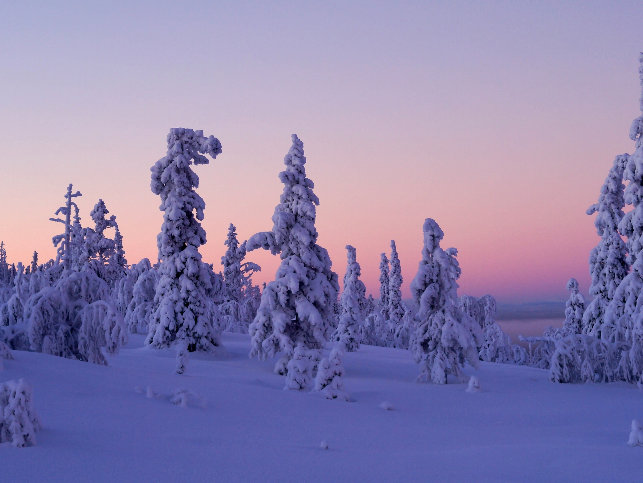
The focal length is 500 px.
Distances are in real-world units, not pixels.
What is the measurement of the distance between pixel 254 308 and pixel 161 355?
28.9m

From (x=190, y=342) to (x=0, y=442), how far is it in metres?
19.6

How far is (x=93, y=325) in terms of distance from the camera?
1370 centimetres

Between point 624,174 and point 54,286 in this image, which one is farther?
point 624,174

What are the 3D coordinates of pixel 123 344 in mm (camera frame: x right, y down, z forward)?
(-5340, 2781, 13543)

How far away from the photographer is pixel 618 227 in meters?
22.4

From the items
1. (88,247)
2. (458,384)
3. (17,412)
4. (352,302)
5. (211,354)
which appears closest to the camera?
(17,412)

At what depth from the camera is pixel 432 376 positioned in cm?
2082

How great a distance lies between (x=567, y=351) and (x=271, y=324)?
12.9m

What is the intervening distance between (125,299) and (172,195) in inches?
825

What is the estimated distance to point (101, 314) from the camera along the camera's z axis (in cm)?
1361

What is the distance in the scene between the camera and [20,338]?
553 inches

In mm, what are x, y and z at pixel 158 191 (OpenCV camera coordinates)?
(-8580, -2625, 26478)

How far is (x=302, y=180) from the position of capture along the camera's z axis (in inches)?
915

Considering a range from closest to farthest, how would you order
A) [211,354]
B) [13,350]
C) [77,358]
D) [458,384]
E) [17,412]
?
[17,412] < [13,350] < [77,358] < [458,384] < [211,354]

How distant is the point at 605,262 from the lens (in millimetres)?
25120

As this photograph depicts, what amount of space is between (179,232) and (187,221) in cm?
75

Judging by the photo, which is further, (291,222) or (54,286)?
(291,222)

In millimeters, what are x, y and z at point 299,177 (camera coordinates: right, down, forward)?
(-1027, -2983, 23265)

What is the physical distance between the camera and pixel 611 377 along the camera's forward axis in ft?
70.1

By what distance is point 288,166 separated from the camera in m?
23.5

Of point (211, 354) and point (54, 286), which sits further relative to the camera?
point (211, 354)

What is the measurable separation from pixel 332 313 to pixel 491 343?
2843 centimetres
